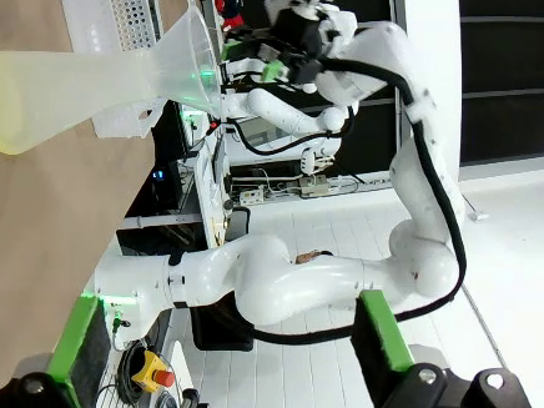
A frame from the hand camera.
In camera coordinates, the point at (x=478, y=233) has a depth of 4.00 m.
In camera coordinates, the point at (x=417, y=328) has a depth of 3.15 m.
In camera coordinates, the point at (x=177, y=237) has a depth of 2.39 m.
In camera coordinates, the point at (x=65, y=295) has a depth of 0.49 m.
In camera coordinates, the point at (x=233, y=353) has a depth of 3.11 m.
In camera coordinates, the point at (x=204, y=366) has a depth of 3.03 m.
